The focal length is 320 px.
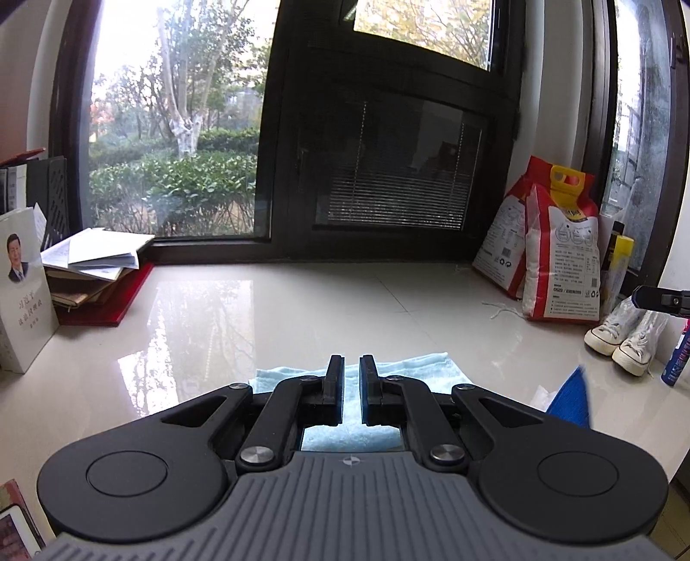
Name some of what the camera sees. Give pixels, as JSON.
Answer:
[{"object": "blue cloth", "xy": [569, 399]}, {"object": "light blue towel", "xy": [406, 367]}, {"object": "blue can", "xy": [679, 358]}, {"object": "white book", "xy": [22, 289]}]

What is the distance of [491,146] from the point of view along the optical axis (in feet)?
2.953

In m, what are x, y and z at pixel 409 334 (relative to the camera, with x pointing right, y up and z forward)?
(0.104, -0.095, 0.605)

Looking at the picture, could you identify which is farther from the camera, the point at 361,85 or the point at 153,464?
the point at 361,85

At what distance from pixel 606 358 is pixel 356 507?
77.7cm

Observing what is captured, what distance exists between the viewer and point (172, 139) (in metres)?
0.687

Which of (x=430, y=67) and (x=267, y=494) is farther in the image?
(x=430, y=67)

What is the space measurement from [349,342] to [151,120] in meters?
0.748

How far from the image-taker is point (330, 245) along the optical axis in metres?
0.886

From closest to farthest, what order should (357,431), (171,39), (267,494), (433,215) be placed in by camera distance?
(267,494) < (357,431) < (171,39) < (433,215)

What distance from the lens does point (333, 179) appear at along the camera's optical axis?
827 mm

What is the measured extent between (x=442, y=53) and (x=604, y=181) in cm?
64.2

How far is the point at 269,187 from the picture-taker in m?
0.782

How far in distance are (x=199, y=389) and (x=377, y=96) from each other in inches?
31.15

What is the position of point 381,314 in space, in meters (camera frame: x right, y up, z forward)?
(0.056, -0.063, 0.661)

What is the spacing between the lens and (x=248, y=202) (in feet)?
2.681

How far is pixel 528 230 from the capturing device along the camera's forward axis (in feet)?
2.408

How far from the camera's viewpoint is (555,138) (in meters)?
0.820
